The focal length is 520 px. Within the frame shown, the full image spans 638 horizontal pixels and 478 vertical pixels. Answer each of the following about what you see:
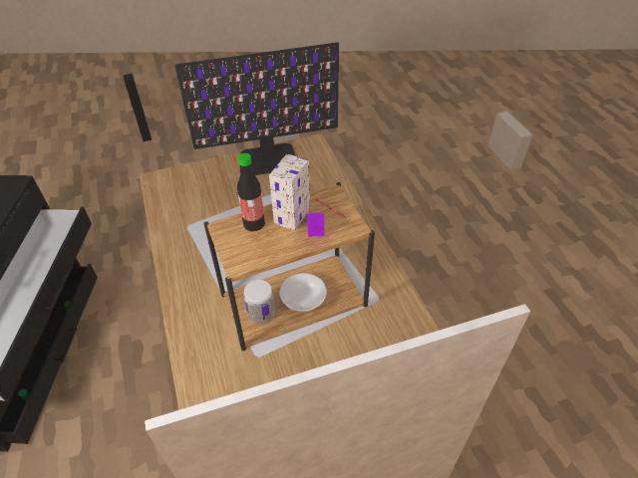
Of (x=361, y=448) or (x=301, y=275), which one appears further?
(x=301, y=275)

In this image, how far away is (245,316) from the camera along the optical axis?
160.3 cm

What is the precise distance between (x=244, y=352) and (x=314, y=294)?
0.28m

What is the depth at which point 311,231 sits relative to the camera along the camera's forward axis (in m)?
1.38

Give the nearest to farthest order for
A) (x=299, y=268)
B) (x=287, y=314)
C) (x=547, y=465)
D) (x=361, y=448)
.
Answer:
(x=361, y=448), (x=287, y=314), (x=299, y=268), (x=547, y=465)

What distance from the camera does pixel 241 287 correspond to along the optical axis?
1679 mm

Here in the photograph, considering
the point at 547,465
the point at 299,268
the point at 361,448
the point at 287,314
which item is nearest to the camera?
the point at 361,448

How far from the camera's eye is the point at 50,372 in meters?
2.08

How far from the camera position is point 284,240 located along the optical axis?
54.65 inches

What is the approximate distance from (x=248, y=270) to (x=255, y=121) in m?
0.86

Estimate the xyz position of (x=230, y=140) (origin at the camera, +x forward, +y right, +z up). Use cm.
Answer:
(203.4, -34.6, 38.5)

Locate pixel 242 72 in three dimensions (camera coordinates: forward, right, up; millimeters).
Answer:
(1839, -270, 591)

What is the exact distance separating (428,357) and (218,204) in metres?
1.11

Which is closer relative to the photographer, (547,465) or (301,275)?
(301,275)

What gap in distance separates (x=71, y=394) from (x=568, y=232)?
243.1cm

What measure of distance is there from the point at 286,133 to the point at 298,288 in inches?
27.81

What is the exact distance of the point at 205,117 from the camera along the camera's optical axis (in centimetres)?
193.3

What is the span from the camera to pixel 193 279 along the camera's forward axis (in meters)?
1.73

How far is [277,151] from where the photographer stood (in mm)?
2171

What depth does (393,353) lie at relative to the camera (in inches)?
41.76

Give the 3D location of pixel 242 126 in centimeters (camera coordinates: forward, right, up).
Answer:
(200.1, -29.4, 43.2)

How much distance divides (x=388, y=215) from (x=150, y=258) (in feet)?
4.09
